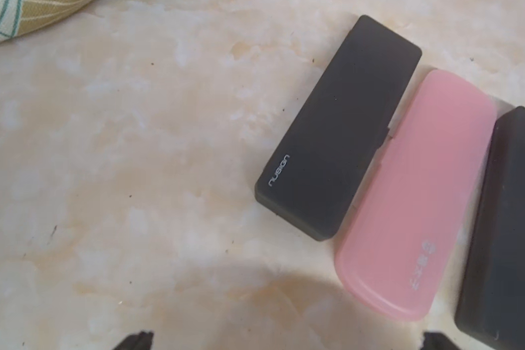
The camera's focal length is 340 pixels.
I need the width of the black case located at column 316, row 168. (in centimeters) 6.8 centimeters
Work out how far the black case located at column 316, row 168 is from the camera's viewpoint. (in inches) 10.0 inches
